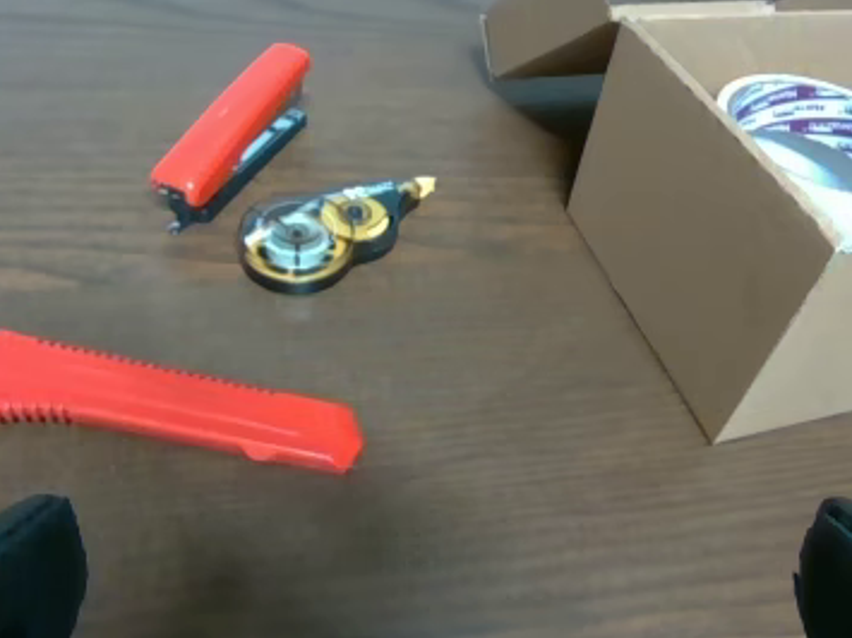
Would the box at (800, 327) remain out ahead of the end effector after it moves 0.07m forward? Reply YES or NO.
YES
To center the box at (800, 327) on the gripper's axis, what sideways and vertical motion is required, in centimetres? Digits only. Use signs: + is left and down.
[-11.2, 5.0]
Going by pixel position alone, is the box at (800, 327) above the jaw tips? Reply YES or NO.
YES
